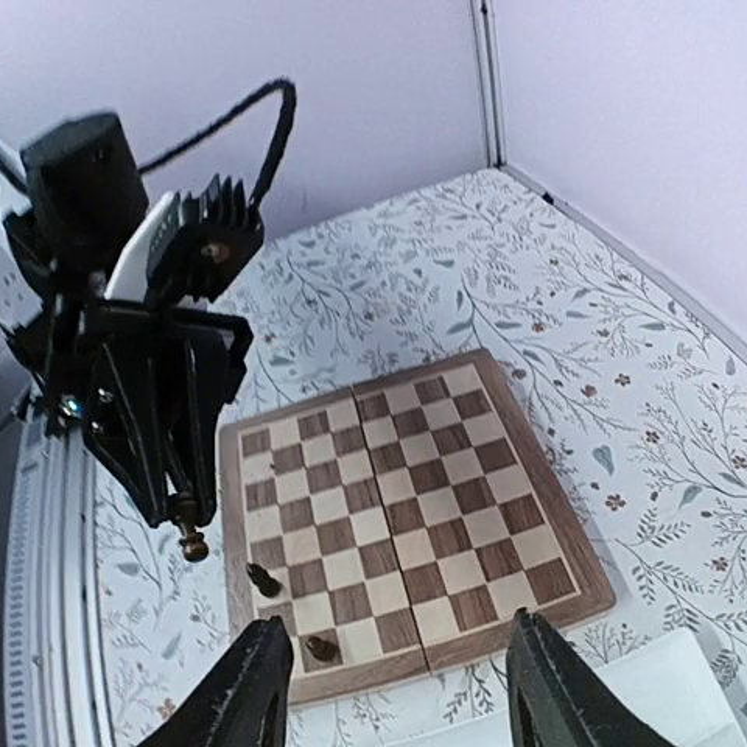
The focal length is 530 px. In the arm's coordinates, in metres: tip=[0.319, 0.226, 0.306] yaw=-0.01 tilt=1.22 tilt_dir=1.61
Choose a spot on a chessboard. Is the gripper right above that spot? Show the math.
Chessboard: pixel (402, 505)
Where the gripper would land: (460, 742)
Offset right in the image ~ -0.033 m
Offset up in the image ~ 0.191 m
Image right, in the arm's axes = (cos(yaw), sin(yaw)) = (cos(-0.01), sin(-0.01)) = (1.000, -0.010)
Image up, in the arm's axes = (-sin(yaw), cos(yaw)) = (0.010, 1.000)
Move = offset right * image right + offset up * image up = -0.033 * (1.000, -0.010) + 0.191 * (0.010, 1.000) = (-0.031, 0.191) m
New position = tip + move = (0.319, 0.226) + (-0.031, 0.191) = (0.288, 0.417) m
Distance to move = sqrt((-0.031)**2 + 0.191**2) = 0.193 m
Lined up (within 0.02 m)? 0.193 >= 0.02, so no
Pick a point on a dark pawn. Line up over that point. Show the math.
Dark pawn: pixel (266, 584)
Where the gripper would land: (460, 742)
Offset right in the image ~ -0.138 m
Offset up in the image ~ 0.122 m
Image right, in the arm's axes = (cos(yaw), sin(yaw)) = (cos(-0.01), sin(-0.01)) = (1.000, -0.010)
Image up, in the arm's axes = (-sin(yaw), cos(yaw)) = (0.010, 1.000)
Move = offset right * image right + offset up * image up = -0.138 * (1.000, -0.010) + 0.122 * (0.010, 1.000) = (-0.137, 0.123) m
New position = tip + move = (0.319, 0.226) + (-0.137, 0.123) = (0.182, 0.349) m
Distance to move = sqrt((-0.137)**2 + 0.123**2) = 0.184 m
Lined up before the move (within 0.02 m)? 0.184 >= 0.02, so no
